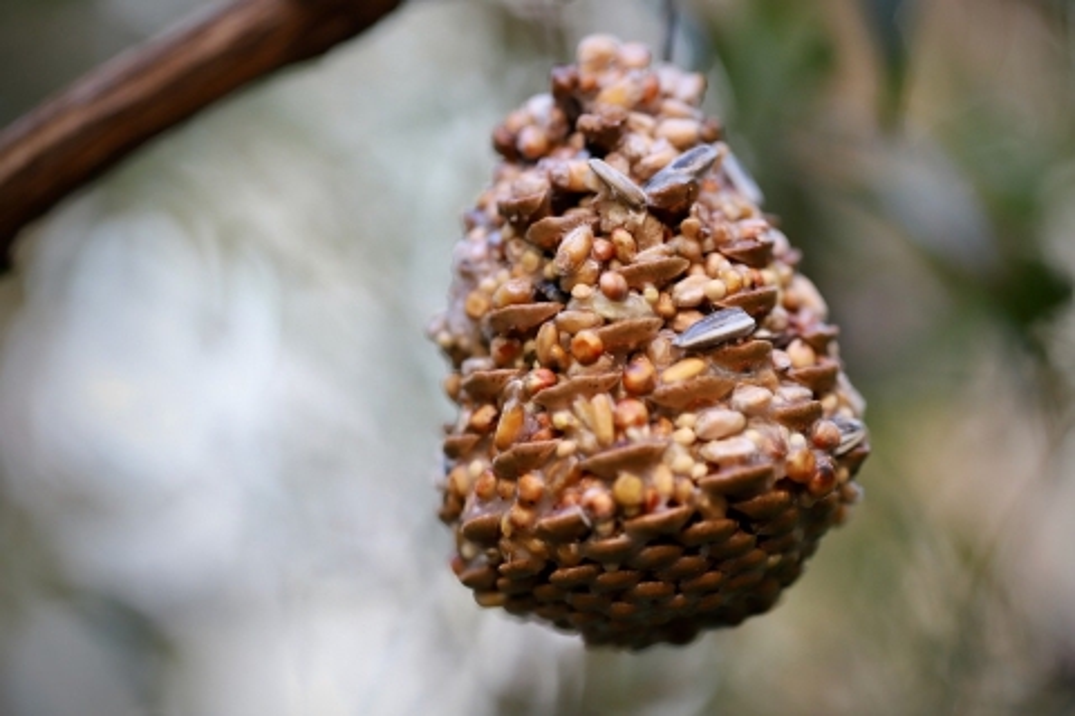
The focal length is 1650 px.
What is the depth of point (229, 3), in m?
0.321
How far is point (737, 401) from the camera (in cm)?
24.1
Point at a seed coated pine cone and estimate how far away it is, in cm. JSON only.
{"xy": [637, 372], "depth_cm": 24.0}
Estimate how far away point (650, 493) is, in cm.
23.4
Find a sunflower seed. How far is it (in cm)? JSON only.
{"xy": [717, 330], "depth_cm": 24.1}
